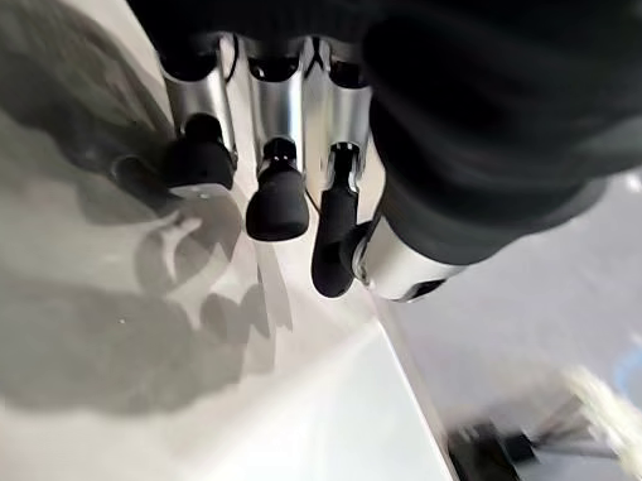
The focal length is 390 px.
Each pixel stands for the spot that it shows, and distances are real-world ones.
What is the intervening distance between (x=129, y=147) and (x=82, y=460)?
8.2 cm

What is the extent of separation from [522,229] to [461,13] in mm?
37

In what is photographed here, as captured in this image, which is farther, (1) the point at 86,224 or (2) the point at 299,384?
(2) the point at 299,384

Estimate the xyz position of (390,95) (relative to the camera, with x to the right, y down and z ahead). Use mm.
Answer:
(11, -22, 61)

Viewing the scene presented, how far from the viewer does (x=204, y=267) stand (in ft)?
0.400

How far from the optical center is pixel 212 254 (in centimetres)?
13.1

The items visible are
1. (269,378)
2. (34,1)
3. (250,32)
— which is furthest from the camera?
(269,378)

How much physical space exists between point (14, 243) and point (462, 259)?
0.283 feet

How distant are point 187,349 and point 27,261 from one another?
4.1cm

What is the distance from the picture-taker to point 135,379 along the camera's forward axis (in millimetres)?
85

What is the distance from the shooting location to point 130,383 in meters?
0.084

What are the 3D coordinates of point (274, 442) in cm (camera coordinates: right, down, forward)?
(-1.4, 6.1, 11.9)

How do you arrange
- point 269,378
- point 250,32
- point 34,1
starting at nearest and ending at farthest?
point 250,32 → point 34,1 → point 269,378

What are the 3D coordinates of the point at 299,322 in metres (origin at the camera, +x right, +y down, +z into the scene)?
(-0.009, 0.035, 0.165)

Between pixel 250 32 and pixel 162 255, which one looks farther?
pixel 162 255

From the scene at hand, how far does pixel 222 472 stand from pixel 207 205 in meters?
0.081

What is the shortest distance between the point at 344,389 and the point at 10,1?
0.566ft

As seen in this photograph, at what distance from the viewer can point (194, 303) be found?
4.28 inches

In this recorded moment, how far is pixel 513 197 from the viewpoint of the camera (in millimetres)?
62

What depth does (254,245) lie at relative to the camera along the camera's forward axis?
150 millimetres

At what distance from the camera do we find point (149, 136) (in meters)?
0.126

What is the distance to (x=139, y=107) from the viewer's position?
0.408 feet
